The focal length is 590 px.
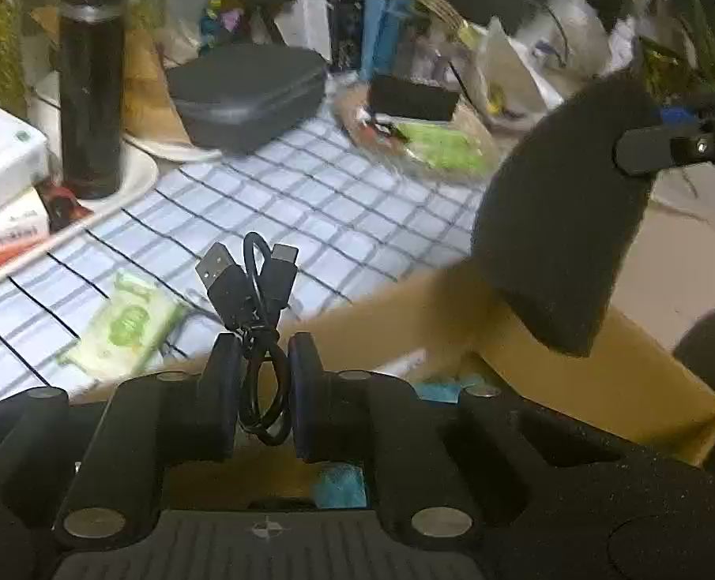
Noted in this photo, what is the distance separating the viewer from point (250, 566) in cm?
5.7

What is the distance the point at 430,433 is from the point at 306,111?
0.660 metres

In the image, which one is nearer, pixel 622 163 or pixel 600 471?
pixel 600 471

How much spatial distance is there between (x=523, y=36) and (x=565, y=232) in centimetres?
79.4

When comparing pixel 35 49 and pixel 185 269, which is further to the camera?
pixel 35 49

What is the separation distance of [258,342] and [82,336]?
325 mm

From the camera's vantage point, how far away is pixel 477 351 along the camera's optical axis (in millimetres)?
369

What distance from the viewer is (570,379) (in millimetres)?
328

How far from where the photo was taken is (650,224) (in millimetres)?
1137

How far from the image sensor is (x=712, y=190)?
4.274ft

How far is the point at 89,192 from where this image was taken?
530 mm

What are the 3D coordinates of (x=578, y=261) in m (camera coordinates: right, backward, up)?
(0.095, -0.238, 0.010)

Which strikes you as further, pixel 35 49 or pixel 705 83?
pixel 705 83

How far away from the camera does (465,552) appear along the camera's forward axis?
62 mm

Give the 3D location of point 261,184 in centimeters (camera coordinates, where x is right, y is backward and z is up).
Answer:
(-10.2, -61.5, 11.3)

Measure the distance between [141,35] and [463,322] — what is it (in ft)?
1.320

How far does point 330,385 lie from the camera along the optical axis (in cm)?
10.9

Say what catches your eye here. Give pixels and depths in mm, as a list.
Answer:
- black-and-white checked cloth (271, 202): 595 mm
